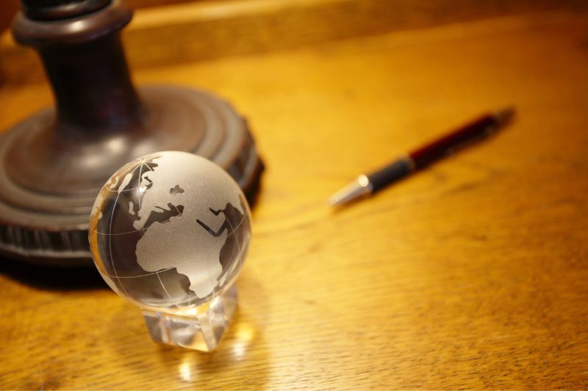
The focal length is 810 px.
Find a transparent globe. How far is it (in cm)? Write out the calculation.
Pixel: (173, 243)
Edge pixels: (151, 154), (201, 349)
Apparent span = sqrt((201 - 151)^2 + (349 - 154)^2) = 201 px
True span: about 8.4 cm
Depth = focal length * true span / apparent span = 810 * 8.4 / 201 = 33.9 cm
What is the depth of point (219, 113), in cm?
46.8
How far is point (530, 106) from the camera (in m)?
0.543
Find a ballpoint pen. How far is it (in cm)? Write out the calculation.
Pixel: (422, 157)
Edge pixels: (328, 202), (514, 110)
Apparent span = sqrt((514 - 328)^2 + (202 - 110)^2) = 208 px
True span: about 12.4 cm
Depth = focal length * true span / apparent span = 810 * 12.4 / 208 = 48.3 cm
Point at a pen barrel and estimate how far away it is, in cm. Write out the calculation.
Pixel: (453, 141)
Edge pixels: (413, 161), (495, 119)
Apparent span = sqrt((495 - 413)^2 + (161 - 119)^2) = 92 px
True span: about 5.7 cm
Depth = focal length * true span / apparent span = 810 * 5.7 / 92 = 50.2 cm
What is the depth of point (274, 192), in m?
0.469
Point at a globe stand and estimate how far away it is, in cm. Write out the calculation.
Pixel: (193, 323)
Edge pixels: (149, 334), (234, 312)
Apparent span = sqrt((234 - 149)^2 + (334 - 312)^2) = 88 px
True span: about 3.9 cm
Depth = focal length * true span / apparent span = 810 * 3.9 / 88 = 35.9 cm
